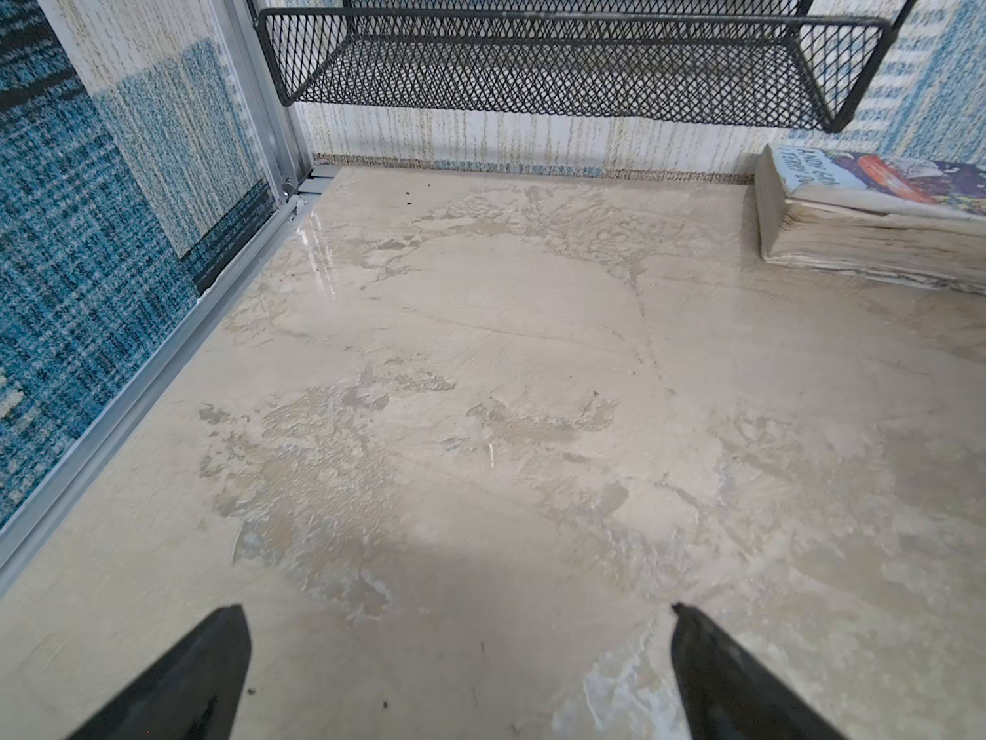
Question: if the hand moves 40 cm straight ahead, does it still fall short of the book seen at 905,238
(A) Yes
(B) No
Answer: B

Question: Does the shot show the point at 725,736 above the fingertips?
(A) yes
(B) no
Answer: B

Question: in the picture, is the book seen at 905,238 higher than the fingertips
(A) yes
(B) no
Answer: A

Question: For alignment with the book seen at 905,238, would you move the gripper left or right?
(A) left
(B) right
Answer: B

